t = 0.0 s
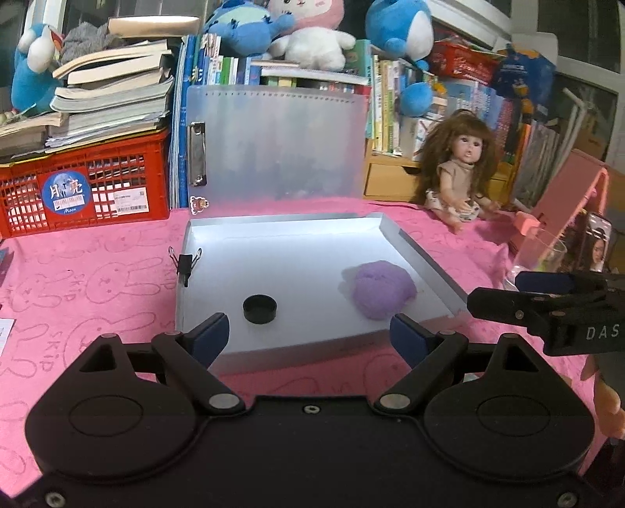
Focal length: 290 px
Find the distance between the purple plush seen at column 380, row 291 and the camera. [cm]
About 29.9 cm.
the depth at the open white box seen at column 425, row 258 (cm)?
36.5 cm, roughly.
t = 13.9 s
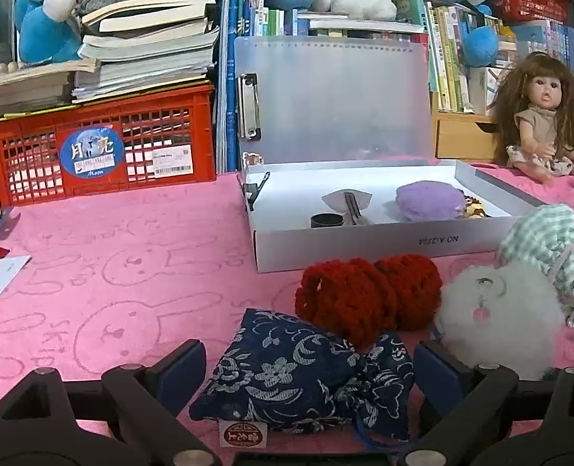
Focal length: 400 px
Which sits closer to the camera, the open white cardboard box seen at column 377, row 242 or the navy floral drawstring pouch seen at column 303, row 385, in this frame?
Pretty sure it's the navy floral drawstring pouch.
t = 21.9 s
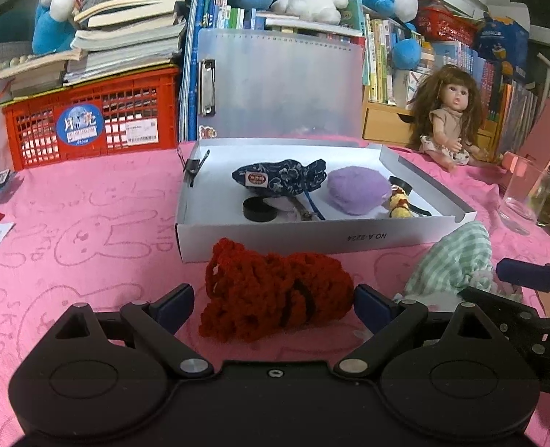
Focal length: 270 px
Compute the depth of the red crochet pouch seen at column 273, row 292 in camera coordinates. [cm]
12.8 cm.
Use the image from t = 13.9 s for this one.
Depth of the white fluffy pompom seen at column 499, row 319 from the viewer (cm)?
The camera is 17.4 cm from the white fluffy pompom seen at column 499, row 319.
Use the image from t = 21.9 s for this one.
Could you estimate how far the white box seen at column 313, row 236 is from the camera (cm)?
Looks like 20.7 cm.
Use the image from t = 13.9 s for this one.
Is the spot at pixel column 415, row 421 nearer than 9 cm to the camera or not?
no
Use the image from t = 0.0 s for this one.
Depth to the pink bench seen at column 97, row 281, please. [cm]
About 28.6 cm from the camera.
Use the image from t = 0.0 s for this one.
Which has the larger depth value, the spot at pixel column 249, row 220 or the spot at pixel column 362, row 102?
That's the spot at pixel column 362, row 102.
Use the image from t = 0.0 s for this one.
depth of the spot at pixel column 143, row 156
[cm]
Somewhere near 37.9 cm.
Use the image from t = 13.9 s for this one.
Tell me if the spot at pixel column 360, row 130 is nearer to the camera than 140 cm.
yes
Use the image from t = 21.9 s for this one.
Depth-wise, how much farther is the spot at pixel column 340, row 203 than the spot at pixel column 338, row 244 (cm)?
5.9 cm, approximately.
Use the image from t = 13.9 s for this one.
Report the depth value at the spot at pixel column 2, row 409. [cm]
Roughly 6.5 cm.
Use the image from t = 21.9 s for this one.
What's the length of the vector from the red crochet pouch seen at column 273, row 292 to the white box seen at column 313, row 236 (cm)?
The distance is about 8.8 cm.
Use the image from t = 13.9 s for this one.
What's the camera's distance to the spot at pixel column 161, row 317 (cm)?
The depth is 25.5 cm.
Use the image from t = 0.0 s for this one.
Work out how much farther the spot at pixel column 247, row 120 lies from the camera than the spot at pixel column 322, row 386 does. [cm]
The spot at pixel column 247, row 120 is farther by 20.4 cm.
